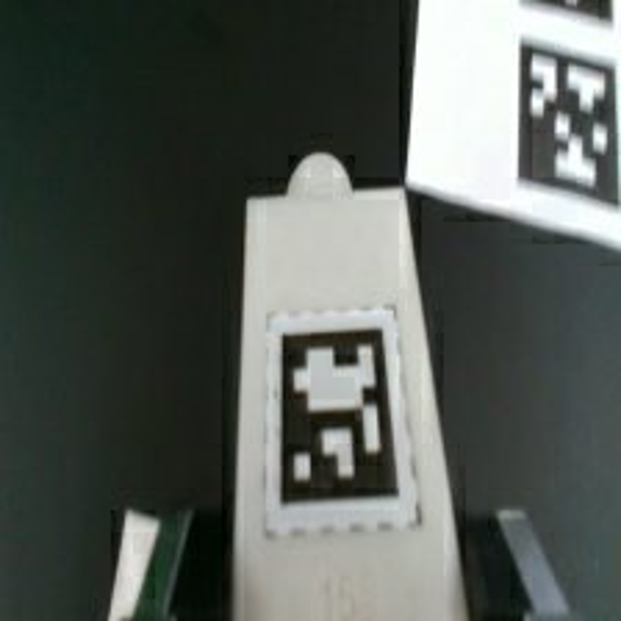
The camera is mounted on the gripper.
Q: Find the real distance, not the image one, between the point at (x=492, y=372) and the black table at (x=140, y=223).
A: Estimated: 16.5 cm.
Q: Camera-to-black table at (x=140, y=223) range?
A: 20.6 cm from the camera.
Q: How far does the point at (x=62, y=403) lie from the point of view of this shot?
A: Roughly 19.1 cm.
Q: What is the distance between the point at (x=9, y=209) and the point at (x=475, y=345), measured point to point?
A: ~21.9 cm
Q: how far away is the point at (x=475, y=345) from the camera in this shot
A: Around 19.5 cm.
